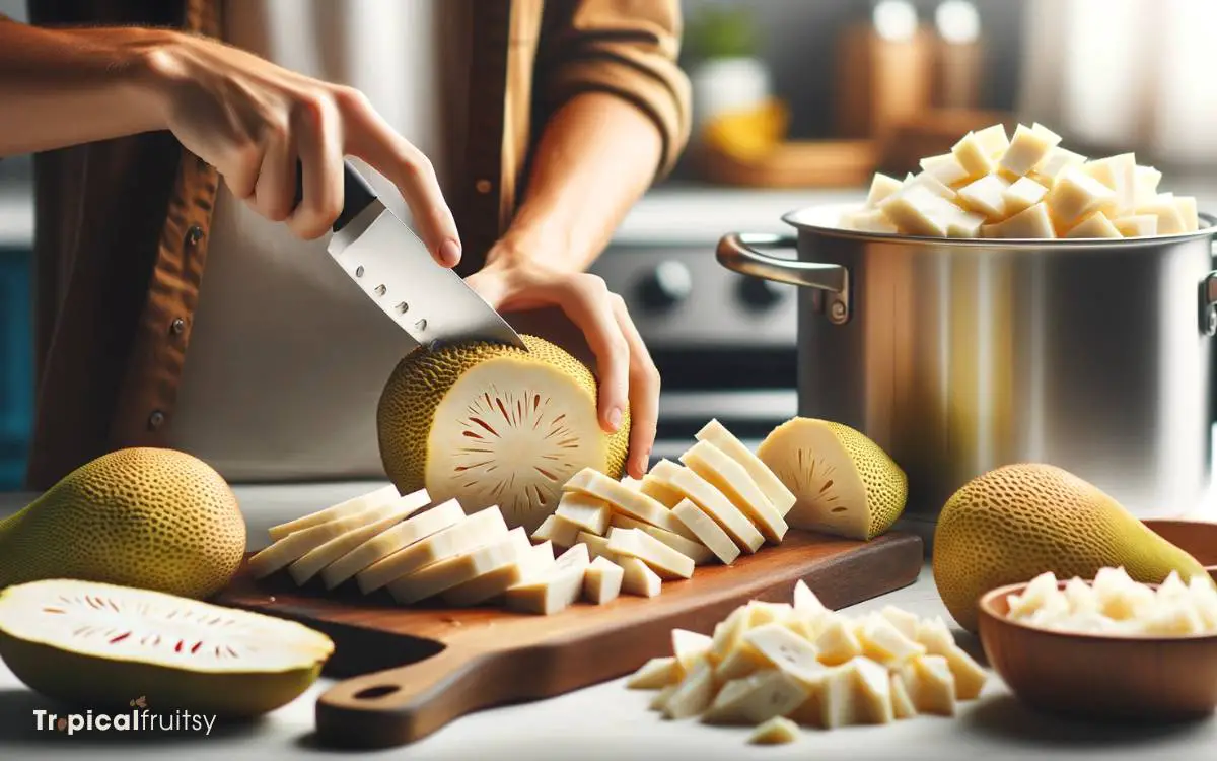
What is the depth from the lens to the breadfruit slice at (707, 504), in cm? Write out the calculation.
Edge pixels: (657, 462), (761, 544)
Actual size across the view ≈ 9.8 cm
Apparent size = √((761 − 657)² + (544 − 462)²) = 132 px
Focal length ≈ 1550 px
Distance = focal length × actual size ÷ apparent size = 1550 × 9.8 ÷ 132 = 115.1 cm
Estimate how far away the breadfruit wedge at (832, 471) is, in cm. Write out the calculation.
Edge pixels: (773, 473), (904, 473)
Actual size across the view ≈ 10.2 cm
Apparent size = 904 − 773 = 131 px
Distance = focal length × actual size ÷ apparent size = 1550 × 10.2 ÷ 131 = 120.7 cm
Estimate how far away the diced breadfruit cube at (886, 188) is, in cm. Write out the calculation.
Edge pixels: (881, 173), (871, 208)
Actual size across the view ≈ 3.1 cm
Apparent size = √((881 − 871)² + (208 − 173)²) = 36 px
Distance = focal length × actual size ÷ apparent size = 1550 × 3.1 ÷ 36 = 133.5 cm
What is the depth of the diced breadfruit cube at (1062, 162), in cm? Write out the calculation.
Edge pixels: (1034, 174), (1078, 154)
Actual size across the view ≈ 3.8 cm
Apparent size = √((1078 − 1034)² + (174 − 154)²) = 48 px
Distance = focal length × actual size ÷ apparent size = 1550 × 3.8 ÷ 48 = 122.7 cm
